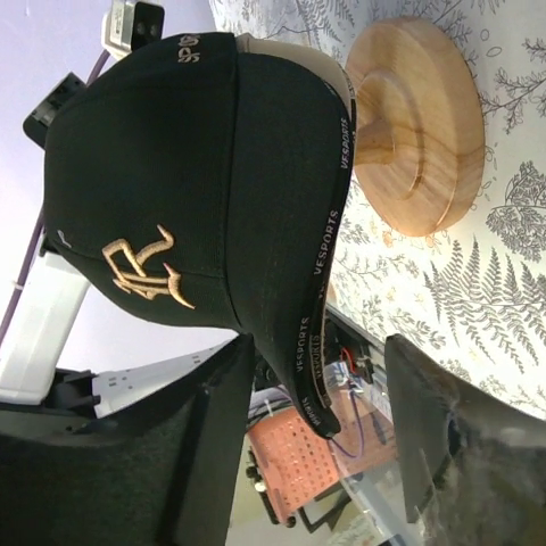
Q1. Should the camera swing left or right to carry the wooden stand near (421, 139) away from the centre of the view?
A1. Left

Q2. Starting from the centre of the picture, which direction leads toward the wooden stand near (421, 139), right or left?
A2. Right

